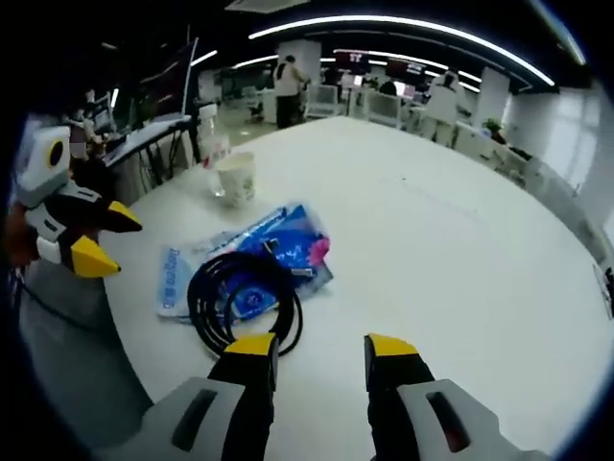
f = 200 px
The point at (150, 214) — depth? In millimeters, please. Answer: roughly 331 millimeters
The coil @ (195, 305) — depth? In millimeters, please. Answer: roughly 158 millimeters
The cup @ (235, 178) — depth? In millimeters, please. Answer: roughly 287 millimeters
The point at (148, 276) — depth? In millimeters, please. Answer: roughly 225 millimeters
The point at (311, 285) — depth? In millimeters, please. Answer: roughly 219 millimeters
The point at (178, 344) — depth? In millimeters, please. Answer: roughly 166 millimeters
